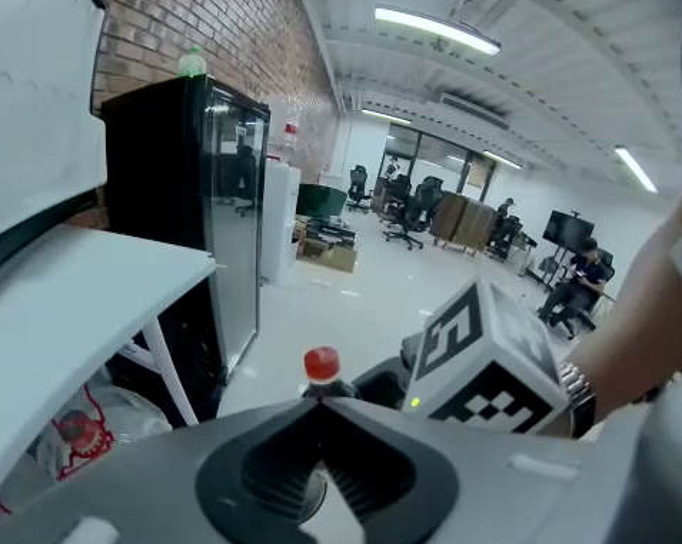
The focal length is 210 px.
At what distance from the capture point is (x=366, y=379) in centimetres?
20.9

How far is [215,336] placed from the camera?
60.1 centimetres

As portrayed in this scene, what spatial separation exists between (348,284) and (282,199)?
897 millimetres

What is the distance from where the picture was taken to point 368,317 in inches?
59.42

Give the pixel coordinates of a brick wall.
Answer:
[209,6]

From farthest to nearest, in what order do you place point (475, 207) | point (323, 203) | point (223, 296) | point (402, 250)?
point (475, 207), point (402, 250), point (323, 203), point (223, 296)

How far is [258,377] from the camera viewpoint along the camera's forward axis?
84.5 centimetres

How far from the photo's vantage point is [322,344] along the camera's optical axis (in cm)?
115.1

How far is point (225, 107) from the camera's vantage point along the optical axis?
0.417m

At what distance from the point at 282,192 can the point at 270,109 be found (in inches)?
21.96

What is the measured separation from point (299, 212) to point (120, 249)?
254.2cm

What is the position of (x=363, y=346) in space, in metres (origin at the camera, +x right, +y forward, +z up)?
(0.142, 1.234, -0.439)

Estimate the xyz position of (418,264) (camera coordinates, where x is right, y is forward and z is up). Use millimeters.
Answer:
(1020, 2822, 103)

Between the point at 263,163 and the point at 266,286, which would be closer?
the point at 263,163

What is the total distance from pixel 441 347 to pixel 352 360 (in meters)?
1.090

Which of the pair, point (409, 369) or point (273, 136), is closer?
point (409, 369)

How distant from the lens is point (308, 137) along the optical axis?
110.32 inches

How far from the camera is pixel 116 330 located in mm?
108
